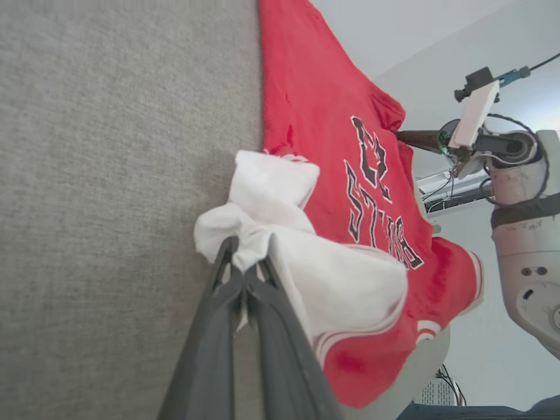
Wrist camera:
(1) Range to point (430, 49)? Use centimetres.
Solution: Maybe 72.3 cm.
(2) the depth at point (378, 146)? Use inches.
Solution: 13.1 in, roughly.
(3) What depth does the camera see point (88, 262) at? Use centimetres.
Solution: I'd say 8.4 cm.
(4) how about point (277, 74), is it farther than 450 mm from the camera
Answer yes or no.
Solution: No.
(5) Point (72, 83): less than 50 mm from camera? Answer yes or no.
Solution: No.
